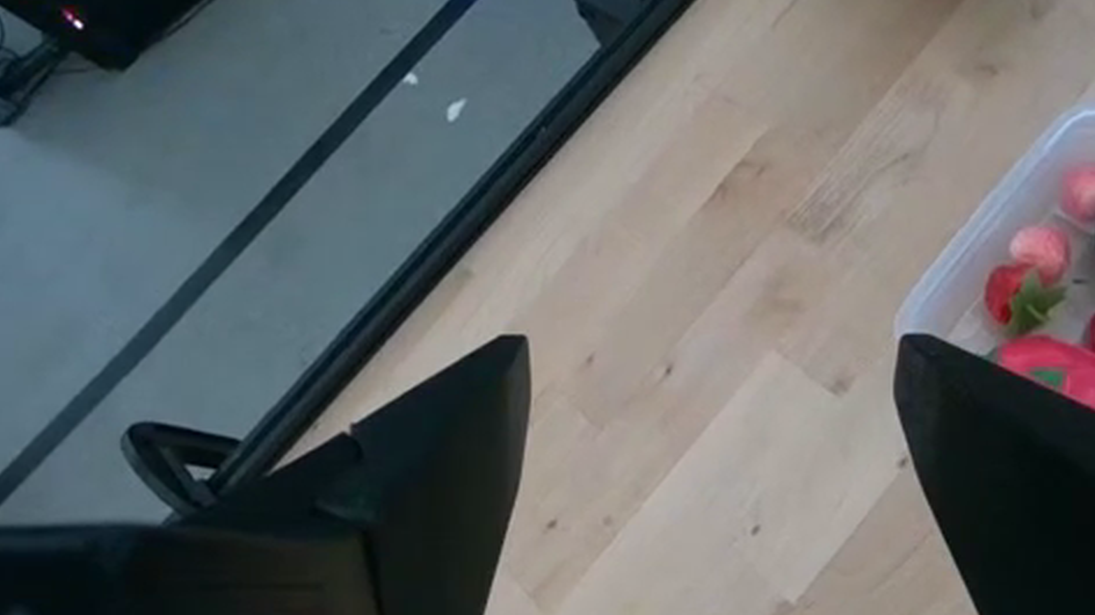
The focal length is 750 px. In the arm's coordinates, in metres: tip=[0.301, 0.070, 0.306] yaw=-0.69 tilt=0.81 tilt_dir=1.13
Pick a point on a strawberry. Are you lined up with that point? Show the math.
Strawberry: at (1019, 298)
Going straight down, the gripper lands at: (825, 523)
Error right in the picture ≈ 0.105 m
Error up in the picture ≈ 0.100 m
Picture right, in the arm's axes = (cos(yaw), sin(yaw)) = (cos(-0.69), sin(-0.69)) = (0.771, -0.637)
Picture up, in the arm's axes = (-sin(yaw), cos(yaw)) = (0.637, 0.771)
Move = error right * picture right + error up * picture up = 0.105 * (0.771, -0.637) + 0.100 * (0.637, 0.771) = (0.145, 0.010) m
New position = tip + move = (0.301, 0.070) + (0.145, 0.010) = (0.446, 0.080) m
Distance to move = sqrt(0.145^2 + 0.010^2) = 0.145 m
Lined up (within 0.02 m)? 0.145 >= 0.02, so no
